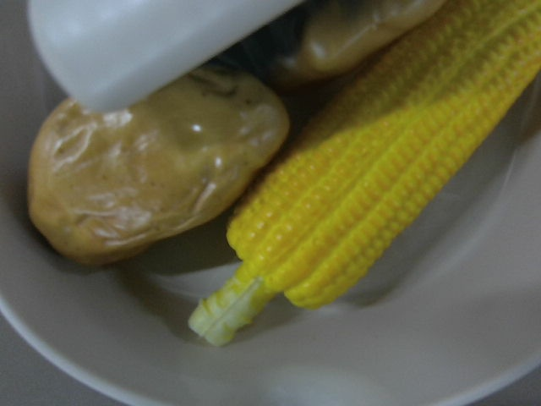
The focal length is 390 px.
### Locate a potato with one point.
column 153, row 169

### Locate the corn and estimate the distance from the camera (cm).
column 380, row 187, 12.7 cm

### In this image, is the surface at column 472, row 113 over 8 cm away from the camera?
Yes.

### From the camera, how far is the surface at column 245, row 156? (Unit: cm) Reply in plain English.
About 12.4 cm from the camera.

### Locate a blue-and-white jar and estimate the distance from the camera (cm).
I can't tell, because I don't see any blue-and-white jar.

